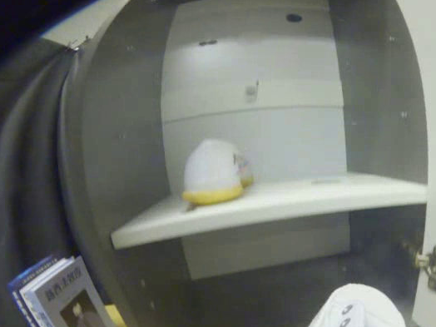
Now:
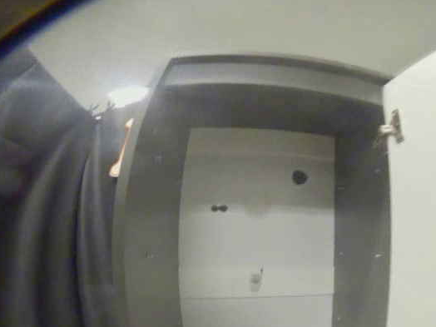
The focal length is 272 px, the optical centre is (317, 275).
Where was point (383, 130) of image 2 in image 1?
out of view
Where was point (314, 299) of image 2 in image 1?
[323, 117]
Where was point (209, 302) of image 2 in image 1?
[196, 127]
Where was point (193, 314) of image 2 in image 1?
[177, 144]
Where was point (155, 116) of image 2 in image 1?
out of view
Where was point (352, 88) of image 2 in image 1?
out of view
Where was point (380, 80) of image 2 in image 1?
out of view
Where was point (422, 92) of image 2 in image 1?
out of view
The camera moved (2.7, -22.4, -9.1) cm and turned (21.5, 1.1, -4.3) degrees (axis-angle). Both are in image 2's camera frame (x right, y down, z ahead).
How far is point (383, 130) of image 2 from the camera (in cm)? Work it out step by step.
Same point in image 1: out of view, so can't triangulate
Depth by eye ≈ 35.6 cm
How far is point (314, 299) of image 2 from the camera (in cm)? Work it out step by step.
Same point in image 1: (323, 117)
Lens distortion: too large to triangulate
Depth by eye ≈ 62.9 cm
